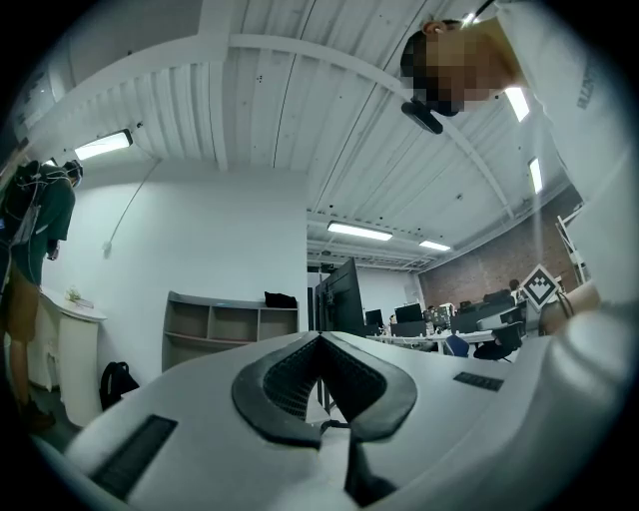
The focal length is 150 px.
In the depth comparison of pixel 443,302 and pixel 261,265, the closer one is pixel 261,265.
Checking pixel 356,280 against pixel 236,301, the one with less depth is pixel 236,301.
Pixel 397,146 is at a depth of 54.4 inches.
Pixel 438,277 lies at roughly 168.1 inches from the camera.
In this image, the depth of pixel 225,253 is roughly 41.2 inches.
